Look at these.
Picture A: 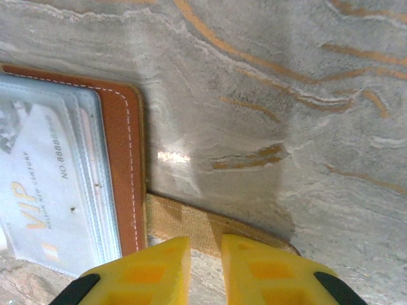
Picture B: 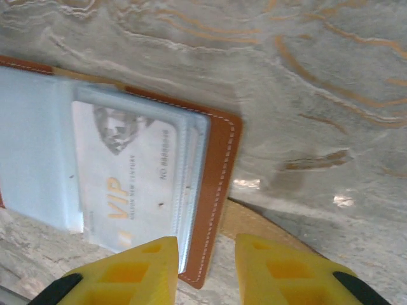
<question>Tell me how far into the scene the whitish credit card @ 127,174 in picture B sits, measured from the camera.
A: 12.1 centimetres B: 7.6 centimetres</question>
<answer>A</answer>
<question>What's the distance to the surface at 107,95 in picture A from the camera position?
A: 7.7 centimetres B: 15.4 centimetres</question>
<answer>A</answer>
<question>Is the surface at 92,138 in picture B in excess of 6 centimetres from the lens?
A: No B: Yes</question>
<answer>B</answer>
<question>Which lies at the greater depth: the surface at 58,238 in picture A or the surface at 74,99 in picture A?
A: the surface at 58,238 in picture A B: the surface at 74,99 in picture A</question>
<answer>A</answer>
